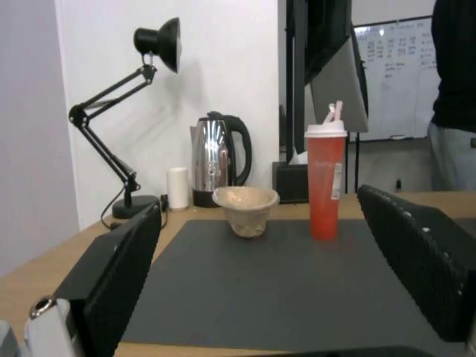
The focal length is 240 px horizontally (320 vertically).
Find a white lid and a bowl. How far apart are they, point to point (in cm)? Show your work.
White lid: pixel (332, 129), depth: about 48.7 cm
Bowl: pixel (245, 208), depth: about 49.0 cm
Offset in the image plane: about 21.3 cm
Depth offset = 49.0 - 48.7 = 0.3 cm
Distance = sqrt(offset in the image plane^2 + depth offset^2) = sqrt(21.3^2 + 0.3^2) = 21.3 cm
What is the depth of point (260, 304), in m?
0.336
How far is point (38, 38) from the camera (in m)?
0.855
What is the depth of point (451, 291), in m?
0.074
